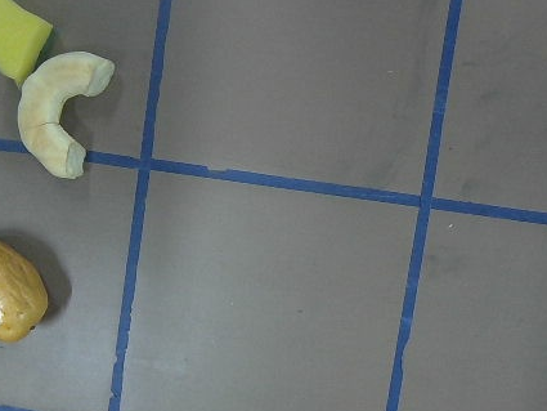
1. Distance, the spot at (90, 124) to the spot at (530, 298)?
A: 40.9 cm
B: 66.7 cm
A
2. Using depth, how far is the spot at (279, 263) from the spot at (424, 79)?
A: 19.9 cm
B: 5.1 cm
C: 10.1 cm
A
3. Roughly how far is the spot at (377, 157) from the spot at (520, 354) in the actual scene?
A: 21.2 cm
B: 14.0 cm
A
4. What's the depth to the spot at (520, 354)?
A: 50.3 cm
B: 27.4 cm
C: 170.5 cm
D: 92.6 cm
A
